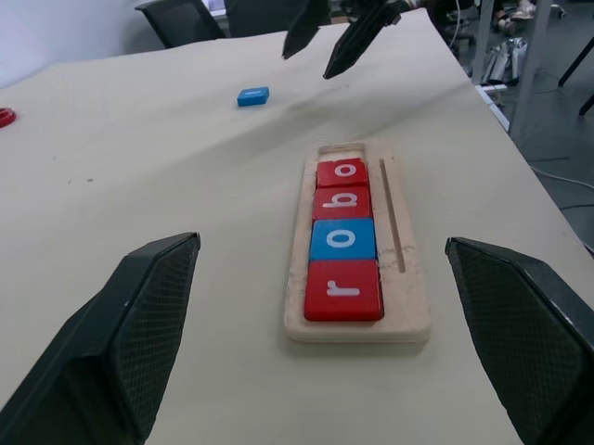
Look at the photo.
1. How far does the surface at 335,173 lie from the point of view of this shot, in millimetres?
~254 millimetres
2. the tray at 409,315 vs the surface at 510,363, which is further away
the tray at 409,315
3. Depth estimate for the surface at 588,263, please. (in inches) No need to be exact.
~7 inches
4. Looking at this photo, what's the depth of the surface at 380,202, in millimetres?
~227 millimetres
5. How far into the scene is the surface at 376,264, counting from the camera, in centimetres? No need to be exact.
~18 centimetres
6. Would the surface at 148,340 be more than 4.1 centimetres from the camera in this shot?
yes
